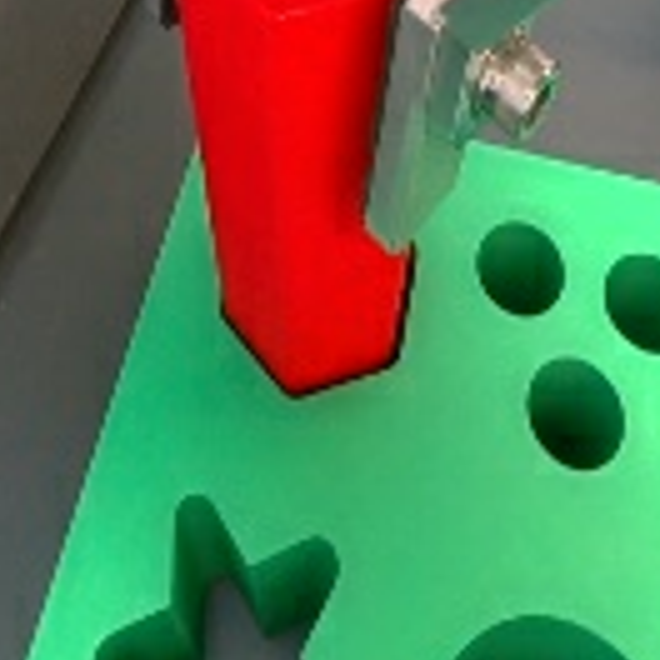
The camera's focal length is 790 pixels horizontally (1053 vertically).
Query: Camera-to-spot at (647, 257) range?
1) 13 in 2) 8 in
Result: 2)
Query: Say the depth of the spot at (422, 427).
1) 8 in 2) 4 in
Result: 1)
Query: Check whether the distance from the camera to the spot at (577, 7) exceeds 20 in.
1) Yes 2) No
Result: 2)
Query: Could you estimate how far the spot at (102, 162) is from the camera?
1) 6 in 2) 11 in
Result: 2)
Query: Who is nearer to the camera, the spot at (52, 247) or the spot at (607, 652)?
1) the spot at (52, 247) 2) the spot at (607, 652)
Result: 2)
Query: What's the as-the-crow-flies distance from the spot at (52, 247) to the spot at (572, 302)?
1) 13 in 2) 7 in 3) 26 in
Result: 2)
